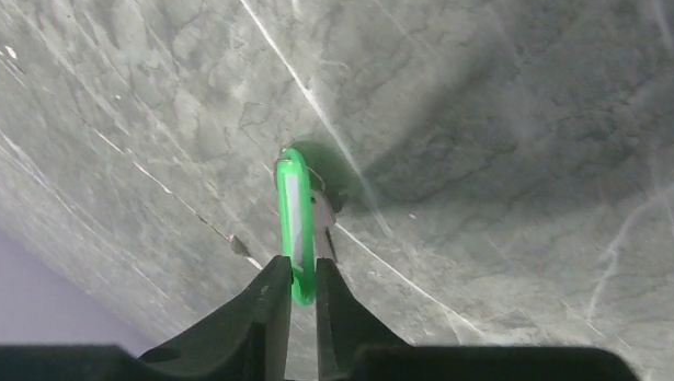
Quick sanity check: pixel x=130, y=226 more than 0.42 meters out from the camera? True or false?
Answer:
False
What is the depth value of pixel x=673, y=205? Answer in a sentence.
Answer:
Pixel x=673, y=205 lies at roughly 0.097 meters from the camera.
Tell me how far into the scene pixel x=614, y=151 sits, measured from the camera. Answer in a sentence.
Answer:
By my estimate, pixel x=614, y=151 is 0.095 meters from the camera.
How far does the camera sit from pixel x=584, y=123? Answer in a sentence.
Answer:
The camera is separated from pixel x=584, y=123 by 0.094 meters.
